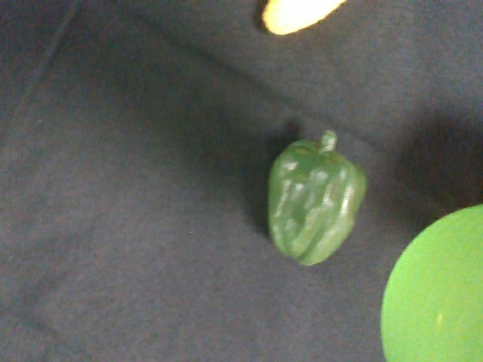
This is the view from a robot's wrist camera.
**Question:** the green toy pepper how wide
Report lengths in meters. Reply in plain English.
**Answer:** The width across the green toy pepper works out to 0.053 m.

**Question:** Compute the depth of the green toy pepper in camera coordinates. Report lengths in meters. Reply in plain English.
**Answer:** The camera is separated from the green toy pepper by 0.212 m.

